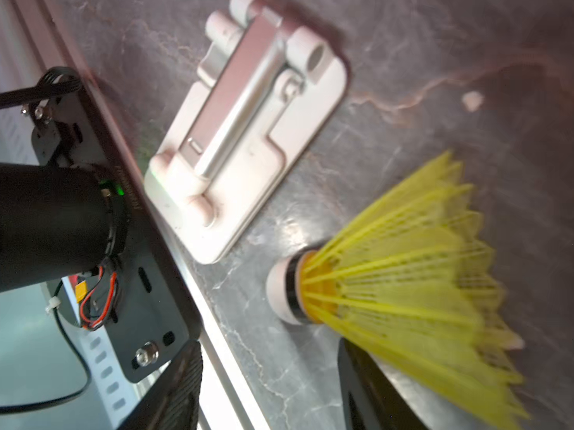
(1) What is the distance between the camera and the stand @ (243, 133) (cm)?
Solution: Roughly 11.8 cm from the viewpoint.
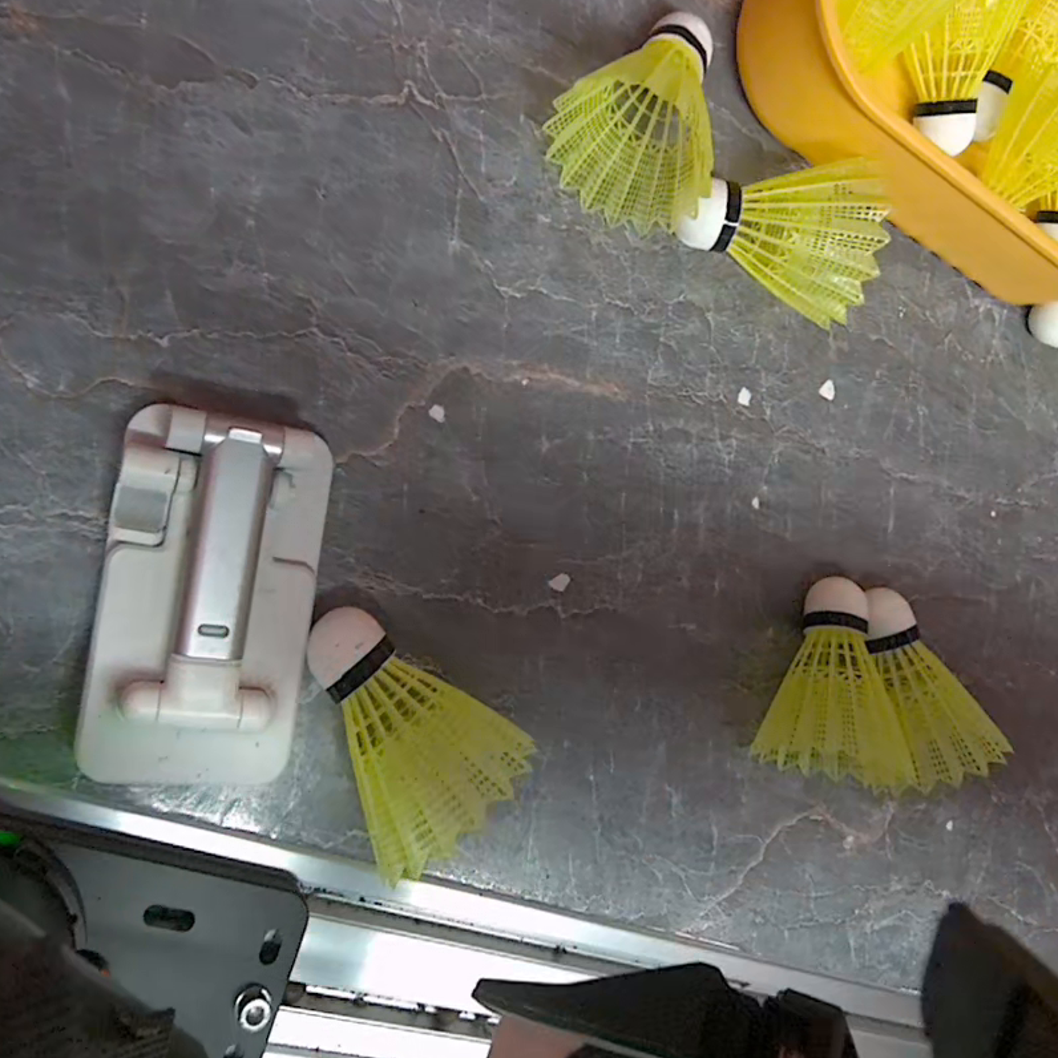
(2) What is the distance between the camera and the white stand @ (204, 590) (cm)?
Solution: Roughly 27.1 cm from the viewpoint.
